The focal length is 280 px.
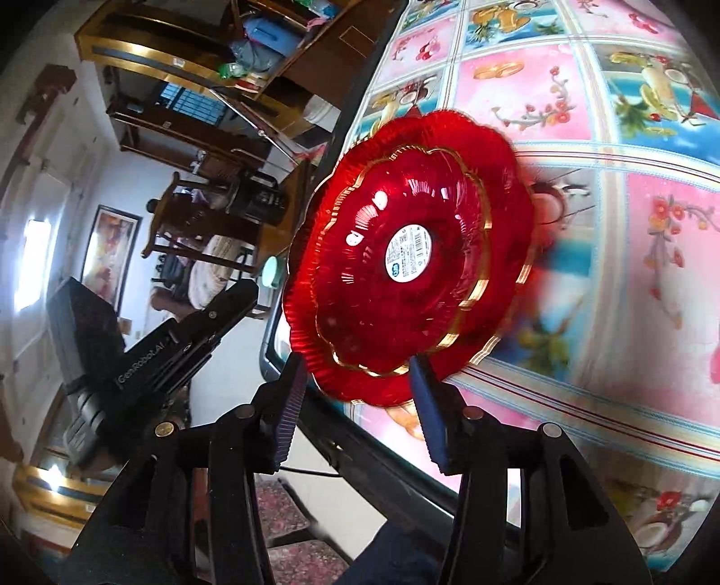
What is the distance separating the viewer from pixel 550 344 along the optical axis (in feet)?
0.367

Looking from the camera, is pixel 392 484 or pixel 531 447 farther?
pixel 392 484

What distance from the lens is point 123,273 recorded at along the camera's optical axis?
327.4 cm

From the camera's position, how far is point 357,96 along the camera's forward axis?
0.317m

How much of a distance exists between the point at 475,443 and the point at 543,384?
0.075 m

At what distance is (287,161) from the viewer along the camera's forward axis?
2473 mm

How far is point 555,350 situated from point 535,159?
115 millimetres

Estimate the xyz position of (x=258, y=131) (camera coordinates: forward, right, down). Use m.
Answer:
(1.637, -0.695, -1.158)

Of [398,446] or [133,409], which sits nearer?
[133,409]

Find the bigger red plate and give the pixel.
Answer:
(495,149)

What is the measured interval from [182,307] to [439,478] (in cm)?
434.7

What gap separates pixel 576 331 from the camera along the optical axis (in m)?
0.103

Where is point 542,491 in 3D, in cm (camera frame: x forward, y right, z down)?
(4.5, 4.7, 5.0)

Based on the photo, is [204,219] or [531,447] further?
[204,219]

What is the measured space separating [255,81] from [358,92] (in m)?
1.572

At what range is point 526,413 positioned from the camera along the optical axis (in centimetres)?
11.1

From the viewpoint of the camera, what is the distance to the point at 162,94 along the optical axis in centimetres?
272.5

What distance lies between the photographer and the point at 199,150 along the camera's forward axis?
9.705 ft
